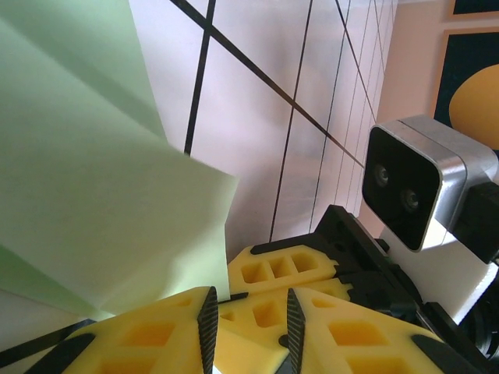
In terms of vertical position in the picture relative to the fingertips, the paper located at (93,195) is further up.
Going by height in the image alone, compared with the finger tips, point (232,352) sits lower.
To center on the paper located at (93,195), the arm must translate left.
